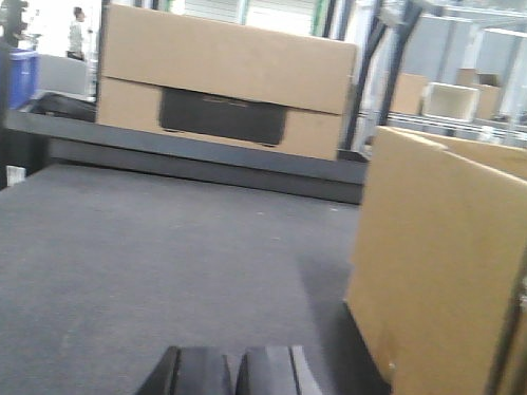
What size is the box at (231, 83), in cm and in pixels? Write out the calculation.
Actual span ≈ 48.5 cm
Opposite edges: (103, 63), (345, 102)
Span in the image = √((345 − 103)² + (102 − 63)²) = 245 px
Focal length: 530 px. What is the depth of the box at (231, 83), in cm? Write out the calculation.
Depth = focal length × actual span / span in the image = 530 × 48.5 / 245 = 104.9 cm
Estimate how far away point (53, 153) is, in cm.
106.1
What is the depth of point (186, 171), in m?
1.079
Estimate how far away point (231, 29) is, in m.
1.016
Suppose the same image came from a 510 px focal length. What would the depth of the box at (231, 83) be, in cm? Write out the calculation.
Depth = focal length × actual span / span in the image = 510 × 48.5 / 245 = 101.0 cm
